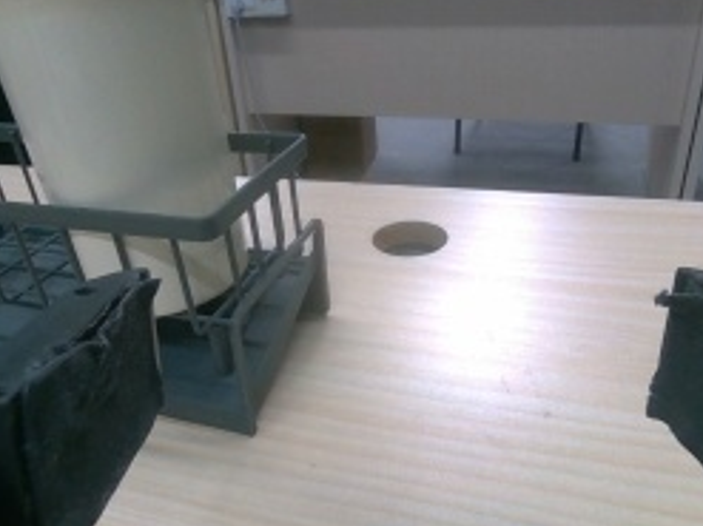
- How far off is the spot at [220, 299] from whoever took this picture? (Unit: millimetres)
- 283 millimetres.
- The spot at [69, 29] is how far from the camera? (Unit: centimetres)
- 20.5 centimetres.
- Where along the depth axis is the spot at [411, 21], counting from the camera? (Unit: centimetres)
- 150.6 centimetres.
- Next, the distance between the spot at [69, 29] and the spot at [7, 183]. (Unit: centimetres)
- 41.8 centimetres.
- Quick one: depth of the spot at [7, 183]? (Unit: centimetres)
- 56.1 centimetres.
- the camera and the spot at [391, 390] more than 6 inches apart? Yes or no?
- Yes.
